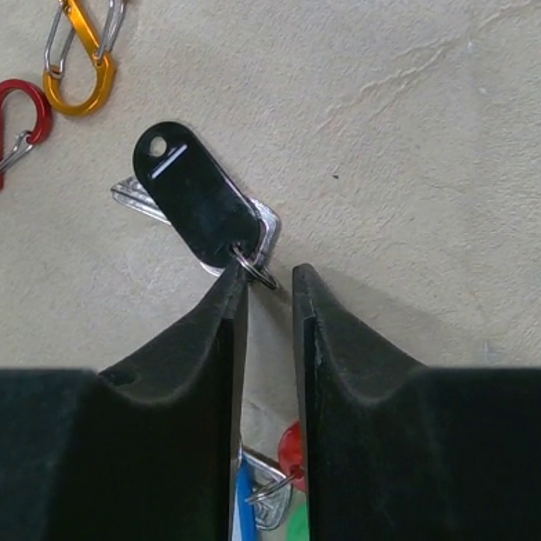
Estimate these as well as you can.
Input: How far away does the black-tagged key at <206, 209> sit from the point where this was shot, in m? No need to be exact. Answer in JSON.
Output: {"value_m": 0.16}
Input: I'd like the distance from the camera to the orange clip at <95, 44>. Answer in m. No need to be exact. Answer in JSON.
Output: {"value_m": 0.16}
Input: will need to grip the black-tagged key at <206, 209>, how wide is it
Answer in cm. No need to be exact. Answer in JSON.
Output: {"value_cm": 2}
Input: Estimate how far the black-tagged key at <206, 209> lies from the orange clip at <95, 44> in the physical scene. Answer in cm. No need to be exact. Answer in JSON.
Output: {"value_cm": 6}
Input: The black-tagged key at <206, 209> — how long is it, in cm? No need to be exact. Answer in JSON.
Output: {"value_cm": 5}
